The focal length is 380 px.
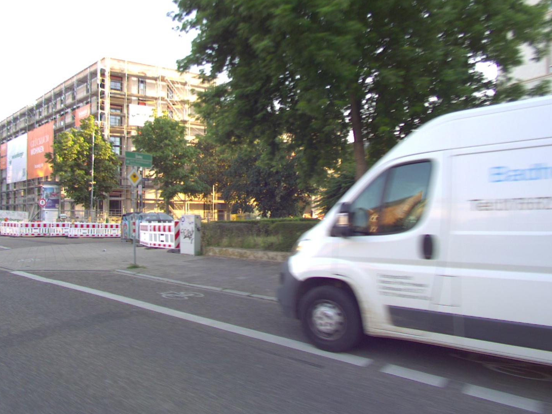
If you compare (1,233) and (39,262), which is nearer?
(39,262)

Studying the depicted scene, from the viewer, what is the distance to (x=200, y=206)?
4093 cm

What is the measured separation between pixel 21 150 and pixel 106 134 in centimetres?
2137

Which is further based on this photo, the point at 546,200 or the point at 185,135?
the point at 185,135

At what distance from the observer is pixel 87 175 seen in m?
30.6

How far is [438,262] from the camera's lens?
3.57m

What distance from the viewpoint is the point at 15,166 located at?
4949 centimetres

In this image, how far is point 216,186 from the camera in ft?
119

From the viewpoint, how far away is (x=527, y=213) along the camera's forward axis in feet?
10.6

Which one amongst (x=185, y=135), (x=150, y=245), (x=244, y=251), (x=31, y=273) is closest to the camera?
(x=31, y=273)

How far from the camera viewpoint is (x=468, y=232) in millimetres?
3429

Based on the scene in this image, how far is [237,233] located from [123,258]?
394cm

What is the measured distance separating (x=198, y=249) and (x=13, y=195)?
5425 centimetres

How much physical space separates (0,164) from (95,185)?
119 feet

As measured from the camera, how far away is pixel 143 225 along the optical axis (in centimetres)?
1682

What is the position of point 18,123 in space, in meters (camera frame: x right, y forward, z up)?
(-34.98, 48.84, 11.04)

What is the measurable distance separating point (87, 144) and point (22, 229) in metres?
8.44

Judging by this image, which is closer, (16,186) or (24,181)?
(24,181)

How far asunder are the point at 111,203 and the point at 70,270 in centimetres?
3542

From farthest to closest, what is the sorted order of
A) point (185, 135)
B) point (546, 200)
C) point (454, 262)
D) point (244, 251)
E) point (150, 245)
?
1. point (185, 135)
2. point (150, 245)
3. point (244, 251)
4. point (454, 262)
5. point (546, 200)

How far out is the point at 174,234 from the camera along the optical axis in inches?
562

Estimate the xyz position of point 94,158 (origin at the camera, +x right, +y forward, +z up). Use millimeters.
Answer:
(-14753, 29818, 3834)

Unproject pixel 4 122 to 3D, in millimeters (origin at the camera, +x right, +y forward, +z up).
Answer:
(-43713, 57555, 13276)
